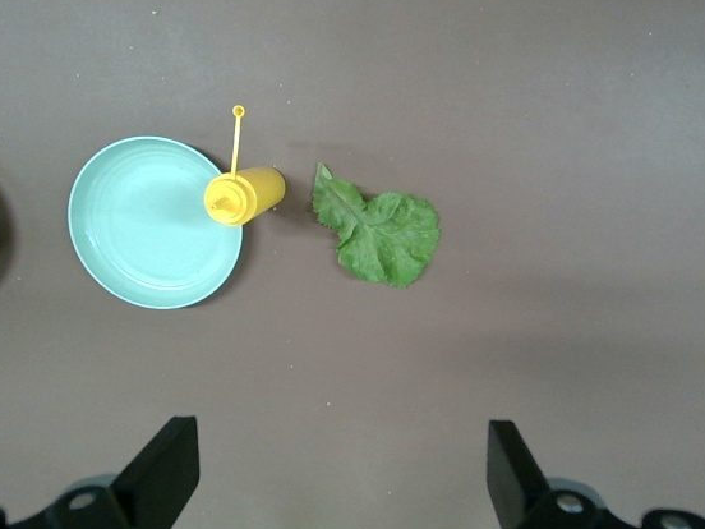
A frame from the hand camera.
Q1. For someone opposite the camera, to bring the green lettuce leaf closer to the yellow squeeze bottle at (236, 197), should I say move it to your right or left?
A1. right

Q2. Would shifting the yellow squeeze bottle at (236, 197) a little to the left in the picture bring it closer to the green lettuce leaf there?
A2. no

